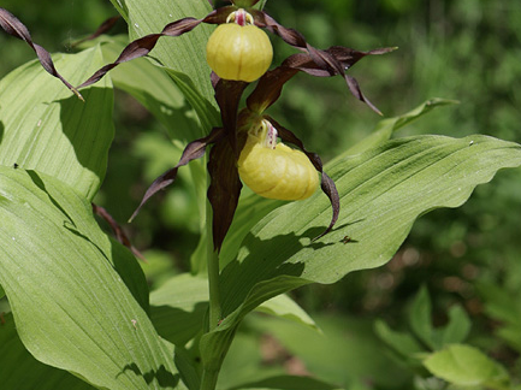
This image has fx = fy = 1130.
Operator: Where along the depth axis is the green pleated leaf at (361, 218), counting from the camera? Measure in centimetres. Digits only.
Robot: 40.8
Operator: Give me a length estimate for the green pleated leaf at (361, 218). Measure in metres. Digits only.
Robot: 0.130
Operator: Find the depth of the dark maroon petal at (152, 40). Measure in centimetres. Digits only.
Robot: 37.4
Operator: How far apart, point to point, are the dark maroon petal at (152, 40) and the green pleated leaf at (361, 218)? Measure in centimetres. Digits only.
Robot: 10.4
